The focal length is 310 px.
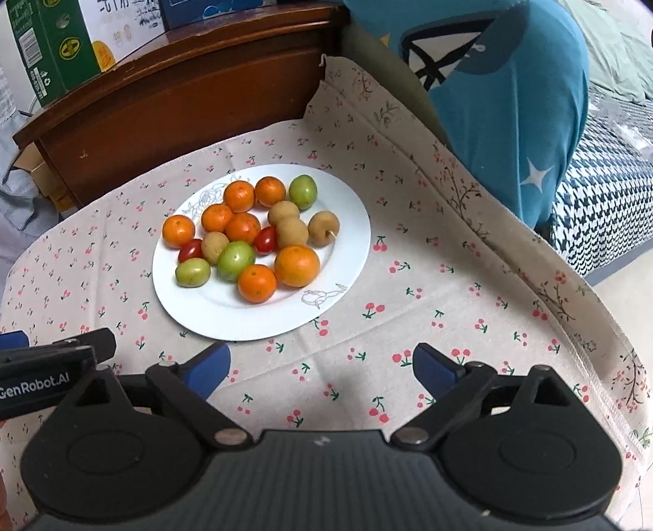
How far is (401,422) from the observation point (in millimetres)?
181

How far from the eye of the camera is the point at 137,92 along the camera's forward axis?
29.5 cm

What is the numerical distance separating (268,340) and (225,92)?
32.4 centimetres

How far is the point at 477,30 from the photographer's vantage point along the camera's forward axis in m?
0.136

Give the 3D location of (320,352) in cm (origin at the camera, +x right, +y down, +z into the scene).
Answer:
(-0.4, 6.3, 21.7)

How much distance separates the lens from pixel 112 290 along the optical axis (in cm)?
26.4

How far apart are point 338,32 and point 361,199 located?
24.7cm

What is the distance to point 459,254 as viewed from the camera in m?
0.252

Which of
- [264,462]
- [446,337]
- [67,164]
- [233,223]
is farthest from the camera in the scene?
[67,164]

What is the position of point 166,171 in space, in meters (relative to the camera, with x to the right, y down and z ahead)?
(-0.218, -0.130, 0.367)

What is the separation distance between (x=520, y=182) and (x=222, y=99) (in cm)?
36.5

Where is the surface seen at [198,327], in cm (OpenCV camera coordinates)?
(-10.0, 4.8, 22.1)

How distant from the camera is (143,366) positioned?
217mm

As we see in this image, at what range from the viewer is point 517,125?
14.7 cm

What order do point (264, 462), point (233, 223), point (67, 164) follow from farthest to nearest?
point (67, 164) > point (233, 223) > point (264, 462)

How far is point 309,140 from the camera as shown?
379mm

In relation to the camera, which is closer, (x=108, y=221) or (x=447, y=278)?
(x=447, y=278)

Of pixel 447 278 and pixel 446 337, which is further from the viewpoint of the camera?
pixel 447 278

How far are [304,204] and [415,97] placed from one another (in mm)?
145

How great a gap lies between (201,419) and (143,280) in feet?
0.856

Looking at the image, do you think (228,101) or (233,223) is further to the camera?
(228,101)

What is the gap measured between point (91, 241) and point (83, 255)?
2.2 centimetres

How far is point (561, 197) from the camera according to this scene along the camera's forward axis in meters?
0.220
